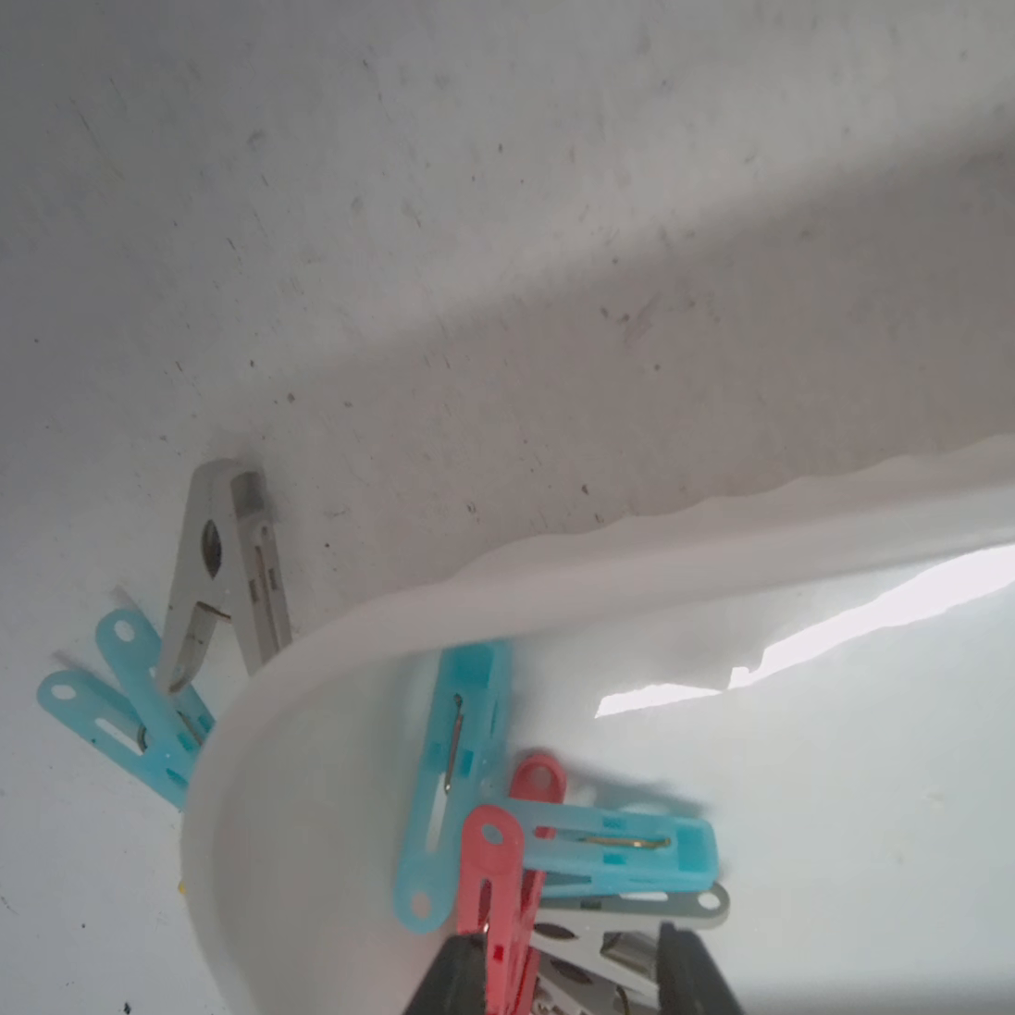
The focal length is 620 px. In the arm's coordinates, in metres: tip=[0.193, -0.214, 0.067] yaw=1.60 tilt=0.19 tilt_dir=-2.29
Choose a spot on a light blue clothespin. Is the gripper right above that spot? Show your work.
Light blue clothespin: pixel (470, 703)
Where the gripper would land: (555, 729)
Error right in the picture ~ -0.017 m
Error up in the picture ~ 0.013 m
Picture right, in the arm's axes = (cos(yaw), sin(yaw)) = (cos(1.60), sin(1.60)) = (-0.029, 1.000)
Picture up, in the arm's axes = (-sin(yaw), cos(yaw)) = (-1.000, -0.029)
Move = error right * picture right + error up * picture up = -0.017 * (-0.029, 1.000) + 0.013 * (-1.000, -0.029) = (-0.013, -0.017) m
New position = tip + move = (0.193, -0.214) + (-0.013, -0.017) = (0.180, -0.231) m
Distance to move = sqrt((-0.013)**2 + (-0.017)**2) = 0.021 m
Lined up (within 0.02 m)? 0.021 >= 0.02, so no
